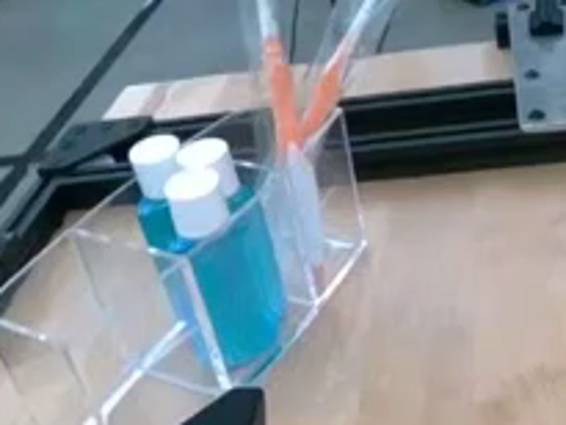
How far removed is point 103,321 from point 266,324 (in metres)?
0.097

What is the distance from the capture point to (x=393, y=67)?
61.7 cm

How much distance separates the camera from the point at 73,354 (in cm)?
42.9

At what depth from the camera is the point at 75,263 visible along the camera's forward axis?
0.501m

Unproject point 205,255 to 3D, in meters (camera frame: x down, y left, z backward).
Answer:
(0.018, 0.031, -0.365)

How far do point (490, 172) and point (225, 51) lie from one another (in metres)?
2.608

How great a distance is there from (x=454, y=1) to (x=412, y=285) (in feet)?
8.521

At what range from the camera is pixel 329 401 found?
0.367 meters

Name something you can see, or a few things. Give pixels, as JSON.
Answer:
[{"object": "clear plastic holder", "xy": [183, 293]}]

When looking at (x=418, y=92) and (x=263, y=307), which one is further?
(x=418, y=92)

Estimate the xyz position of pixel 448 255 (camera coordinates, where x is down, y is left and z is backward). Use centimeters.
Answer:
(2.1, -8.1, -43.2)

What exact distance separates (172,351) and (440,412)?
0.131m

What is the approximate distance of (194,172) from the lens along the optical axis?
1.209 ft

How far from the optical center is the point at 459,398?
350 mm

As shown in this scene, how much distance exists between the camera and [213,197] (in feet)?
1.177

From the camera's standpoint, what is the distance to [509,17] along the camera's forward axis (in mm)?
597
